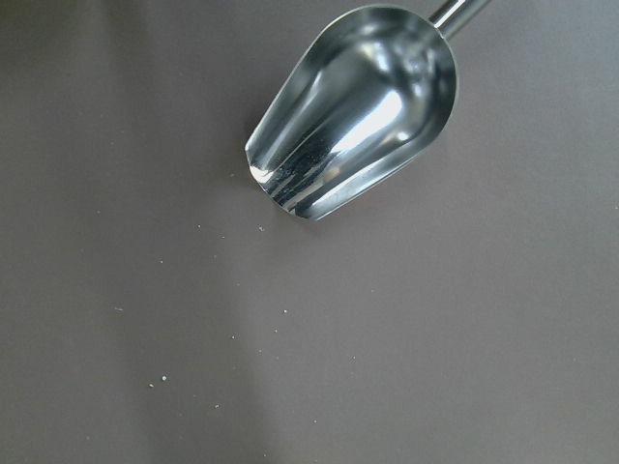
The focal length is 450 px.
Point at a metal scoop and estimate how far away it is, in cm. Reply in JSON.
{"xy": [359, 107], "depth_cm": 28.8}
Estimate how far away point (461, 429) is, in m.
0.332
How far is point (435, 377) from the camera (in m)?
0.328
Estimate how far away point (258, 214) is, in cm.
31.8
